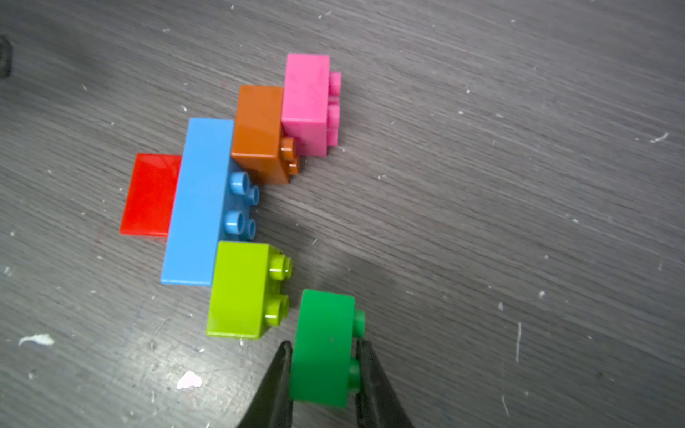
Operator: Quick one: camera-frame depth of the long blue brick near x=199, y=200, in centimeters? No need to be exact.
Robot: ~9 centimeters.
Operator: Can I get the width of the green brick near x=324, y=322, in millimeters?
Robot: ~18 millimeters.
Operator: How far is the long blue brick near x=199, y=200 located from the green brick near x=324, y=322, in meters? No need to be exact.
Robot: ~0.06 meters.
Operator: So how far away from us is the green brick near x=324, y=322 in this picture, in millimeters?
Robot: ~79 millimeters.
